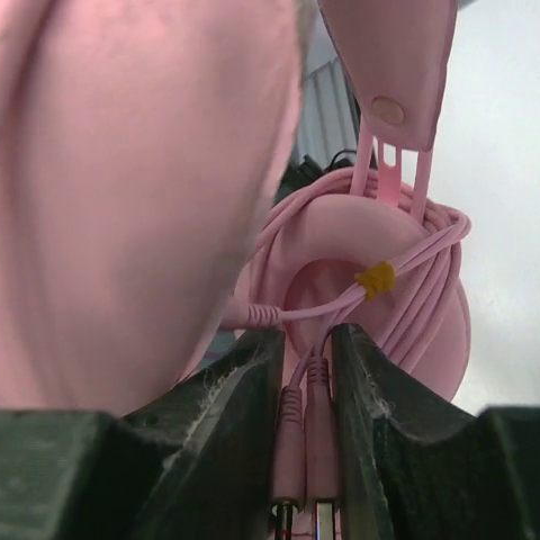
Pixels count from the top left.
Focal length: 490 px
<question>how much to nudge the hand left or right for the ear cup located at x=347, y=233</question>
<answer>right: 1.4 centimetres</answer>
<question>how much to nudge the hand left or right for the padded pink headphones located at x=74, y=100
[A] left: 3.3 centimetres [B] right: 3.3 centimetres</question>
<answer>[A]</answer>
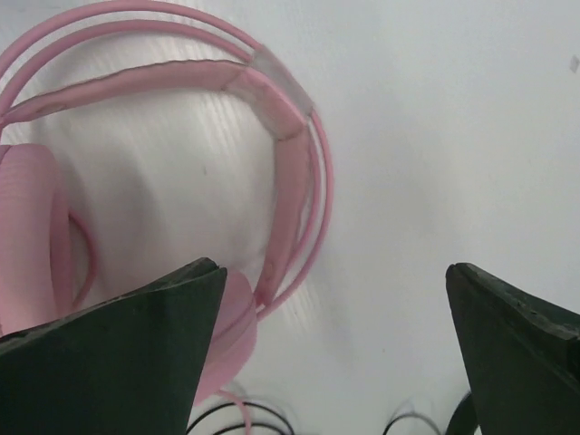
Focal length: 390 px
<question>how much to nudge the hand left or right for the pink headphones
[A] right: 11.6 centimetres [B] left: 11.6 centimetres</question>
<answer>[B]</answer>
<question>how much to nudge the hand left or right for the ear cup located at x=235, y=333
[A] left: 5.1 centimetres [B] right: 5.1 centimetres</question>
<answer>[A]</answer>
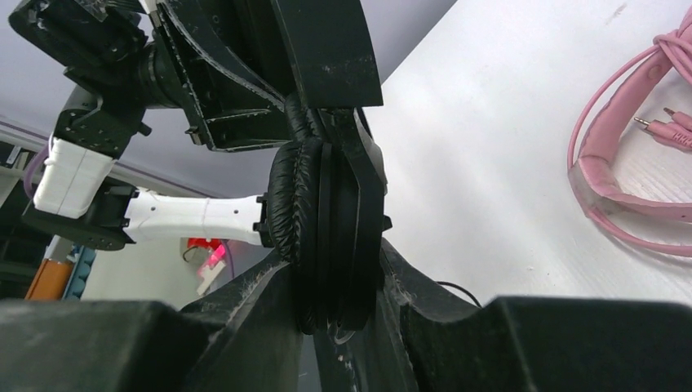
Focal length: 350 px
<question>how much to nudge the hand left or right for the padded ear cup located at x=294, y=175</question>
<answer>left: 1.3 centimetres</answer>
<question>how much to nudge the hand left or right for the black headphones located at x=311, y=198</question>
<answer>left: 0.7 centimetres</answer>
